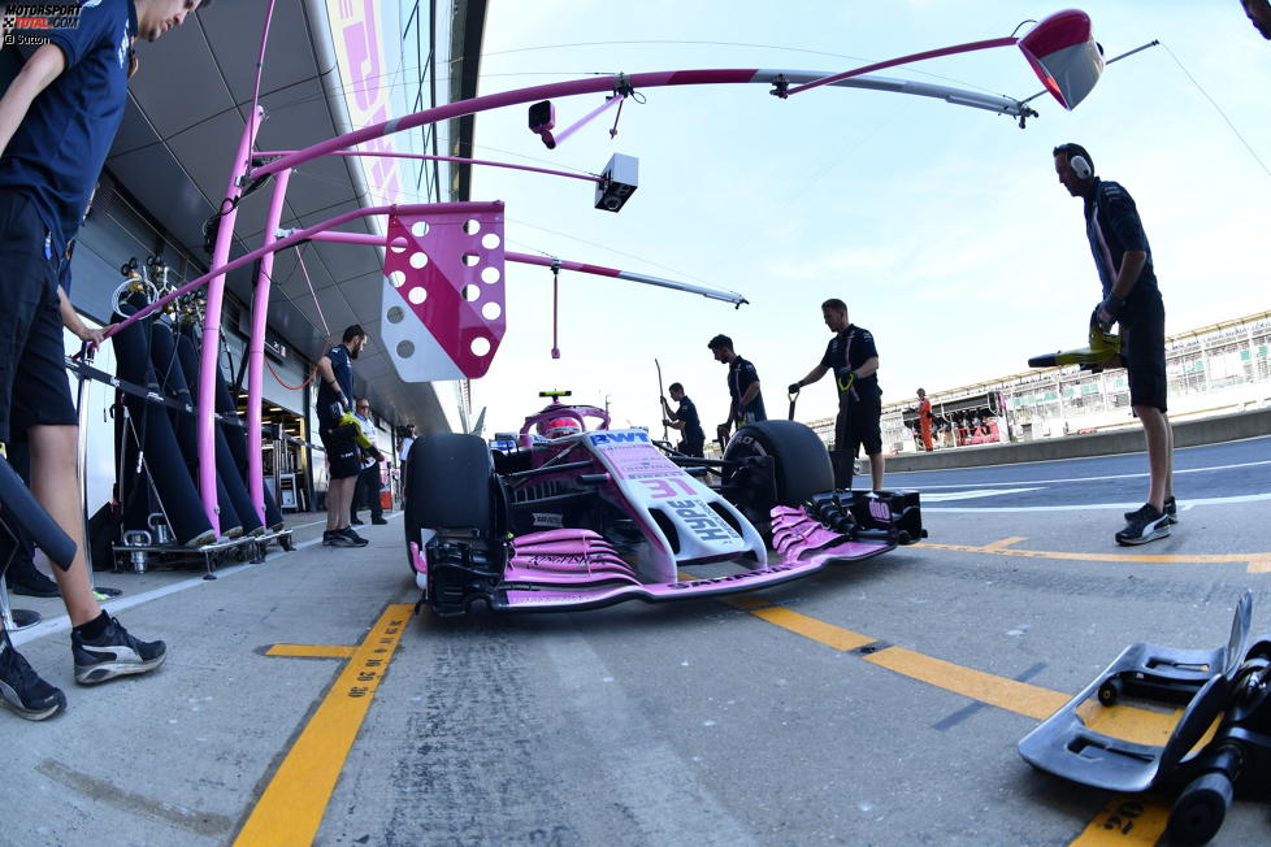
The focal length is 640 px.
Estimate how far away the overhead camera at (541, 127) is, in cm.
505.9
